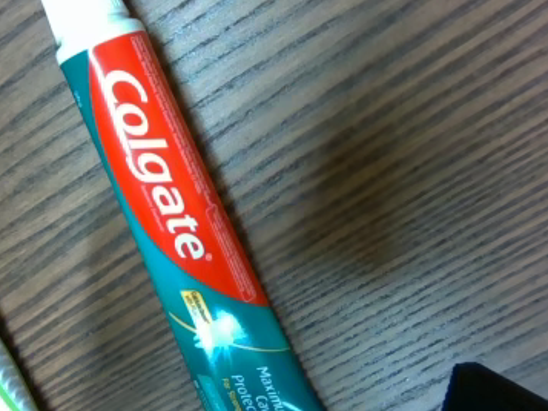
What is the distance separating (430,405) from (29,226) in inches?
4.83

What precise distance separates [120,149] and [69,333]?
0.064 meters

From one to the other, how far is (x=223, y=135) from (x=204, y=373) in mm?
62

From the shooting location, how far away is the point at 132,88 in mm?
107

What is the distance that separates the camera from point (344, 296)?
137 mm

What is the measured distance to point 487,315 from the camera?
0.139m

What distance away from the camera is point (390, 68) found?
0.125 metres

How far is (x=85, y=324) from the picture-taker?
0.456ft

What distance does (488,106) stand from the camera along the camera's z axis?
128 mm

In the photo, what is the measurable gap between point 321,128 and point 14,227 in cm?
8.9

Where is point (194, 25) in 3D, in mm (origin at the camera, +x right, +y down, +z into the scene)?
(-20, -45, 122)

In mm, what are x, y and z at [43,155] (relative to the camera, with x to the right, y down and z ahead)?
(-63, -14, 129)

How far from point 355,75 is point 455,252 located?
0.052 meters

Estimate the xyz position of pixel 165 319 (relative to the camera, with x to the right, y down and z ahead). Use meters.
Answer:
(-0.031, 0.033, 0.139)

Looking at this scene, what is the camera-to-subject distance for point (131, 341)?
14.0 centimetres

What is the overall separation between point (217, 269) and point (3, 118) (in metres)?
0.071

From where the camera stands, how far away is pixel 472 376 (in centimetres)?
9.2

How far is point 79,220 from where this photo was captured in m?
0.132

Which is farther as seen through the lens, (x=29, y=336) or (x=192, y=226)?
(x=29, y=336)

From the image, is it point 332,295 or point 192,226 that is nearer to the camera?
point 192,226
